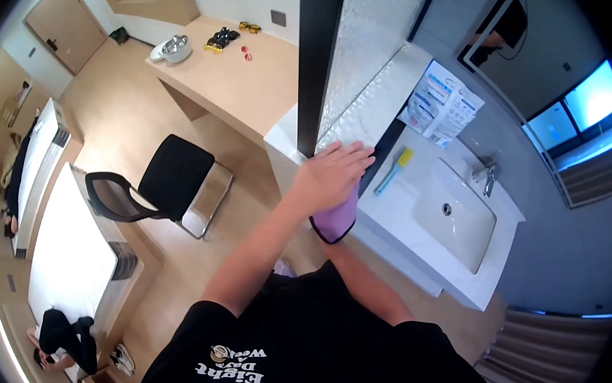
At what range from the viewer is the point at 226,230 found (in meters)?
1.466

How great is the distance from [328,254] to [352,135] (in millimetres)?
280

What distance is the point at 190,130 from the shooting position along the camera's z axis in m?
1.614

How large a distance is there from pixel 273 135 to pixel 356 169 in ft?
0.584

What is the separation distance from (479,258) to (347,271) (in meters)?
0.695

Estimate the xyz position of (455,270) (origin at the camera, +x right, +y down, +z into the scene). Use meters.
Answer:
(0.583, 0.297, 0.685)

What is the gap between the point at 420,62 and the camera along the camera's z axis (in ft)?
1.801

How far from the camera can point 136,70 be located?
190.9cm

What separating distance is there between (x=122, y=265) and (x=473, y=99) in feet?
6.303

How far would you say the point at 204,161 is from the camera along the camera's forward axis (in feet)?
3.761

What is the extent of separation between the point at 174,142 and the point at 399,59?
4.078ft

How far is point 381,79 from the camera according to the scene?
19.63 inches

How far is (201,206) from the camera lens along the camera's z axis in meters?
1.540

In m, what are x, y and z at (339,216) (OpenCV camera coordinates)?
(0.078, 0.056, 0.509)

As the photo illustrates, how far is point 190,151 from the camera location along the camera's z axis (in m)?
1.157

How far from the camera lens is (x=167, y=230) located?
4.491ft

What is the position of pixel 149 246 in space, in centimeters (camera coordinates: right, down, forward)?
(-119.5, 40.9, 136.6)

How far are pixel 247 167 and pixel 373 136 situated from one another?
1.188 metres
